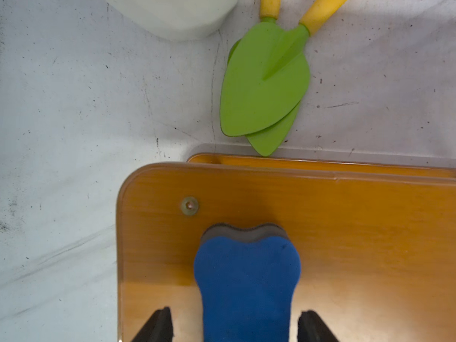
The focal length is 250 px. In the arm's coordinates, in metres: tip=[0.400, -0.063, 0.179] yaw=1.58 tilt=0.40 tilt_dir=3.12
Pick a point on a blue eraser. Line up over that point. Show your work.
Blue eraser: pixel (246, 291)
Where the gripper would land: (238, 324)
Gap right in the picture ≈ 0.003 m
Gap up in the picture ≈ 0.014 m
Picture right, in the arm's axes = (cos(yaw), sin(yaw)) = (cos(1.58), sin(1.58)) = (-0.009, 1.000)
Picture up, in the arm's axes = (-sin(yaw), cos(yaw)) = (-1.000, -0.009)
Move = gap right × picture right + gap up × picture up = 0.003 × (-0.009, 1.000) + 0.014 × (-1.000, -0.009) = (-0.014, 0.003) m
Target = tip + move = (0.400, -0.063) + (-0.014, 0.003) = (0.386, -0.060) m
Distance to move = √((-0.014)² + 0.003²) = 0.014 m
Lined up to begin with (within 0.02 m)? 0.014 < 0.02, so yes
